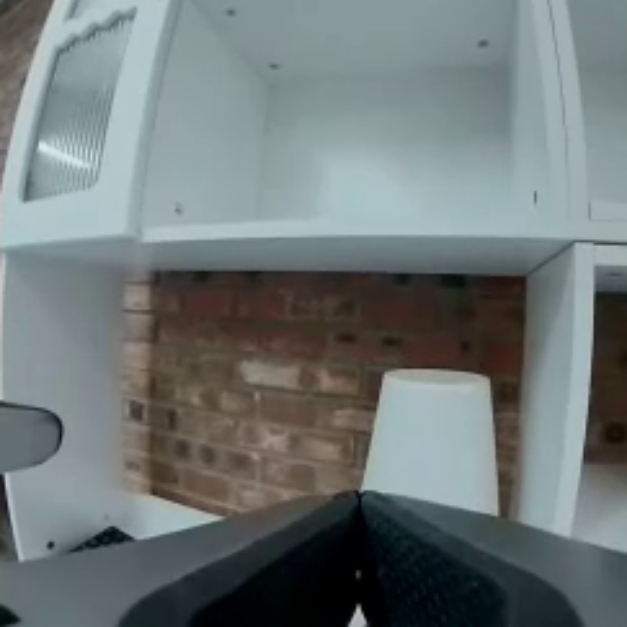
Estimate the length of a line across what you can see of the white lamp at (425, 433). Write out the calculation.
Physical size ≈ 12.1 cm
Opposite edges: (375, 424), (494, 446)
Size in pixels = √((494 − 375)² + (446 − 424)²) = 121 px
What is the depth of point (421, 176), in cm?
54.0
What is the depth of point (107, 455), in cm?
62.1
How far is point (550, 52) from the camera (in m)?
0.277
